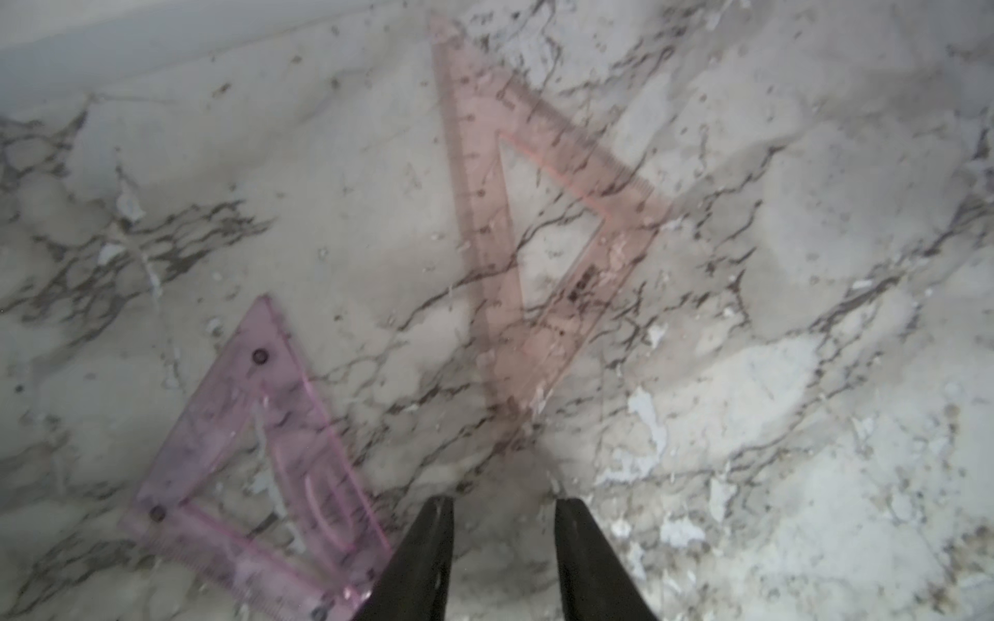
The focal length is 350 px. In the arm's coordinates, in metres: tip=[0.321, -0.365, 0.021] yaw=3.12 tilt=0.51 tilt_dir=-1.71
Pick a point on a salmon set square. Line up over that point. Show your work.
Salmon set square: at (472, 188)
Going straight down, the gripper lands at: (500, 504)
Error right in the image ≈ -0.008 m
Error up in the image ≈ 0.085 m
Image right, in the arm's axes = (cos(yaw), sin(yaw)) = (cos(3.12), sin(3.12)) = (-1.000, 0.022)
Image up, in the arm's axes = (-sin(yaw), cos(yaw)) = (-0.022, -1.000)
Move = error right × image right + error up × image up = -0.008 × (-1.000, 0.022) + 0.085 × (-0.022, -1.000) = (0.006, -0.085) m
Goal = tip + move = (0.321, -0.365) + (0.006, -0.085) = (0.327, -0.450) m
Length of the move = √(0.006² + (-0.085)²) = 0.085 m
Lined up to begin with (within 0.02 m)? 0.085 ≥ 0.02, so no
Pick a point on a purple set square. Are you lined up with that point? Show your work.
Purple set square: at (317, 484)
Going straight down, the gripper lands at: (500, 504)
Error right in the image ≈ -0.052 m
Error up in the image ≈ 0.006 m
Image right, in the arm's axes = (cos(yaw), sin(yaw)) = (cos(3.12), sin(3.12)) = (-1.000, 0.022)
Image up, in the arm's axes = (-sin(yaw), cos(yaw)) = (-0.022, -1.000)
Move = error right × image right + error up × image up = -0.052 × (-1.000, 0.022) + 0.006 × (-0.022, -1.000) = (0.052, -0.007) m
Goal = tip + move = (0.321, -0.365) + (0.052, -0.007) = (0.373, -0.372) m
Length of the move = √(0.052² + (-0.007)²) = 0.052 m
Lined up (within 0.02 m)? 0.052 ≥ 0.02, so no
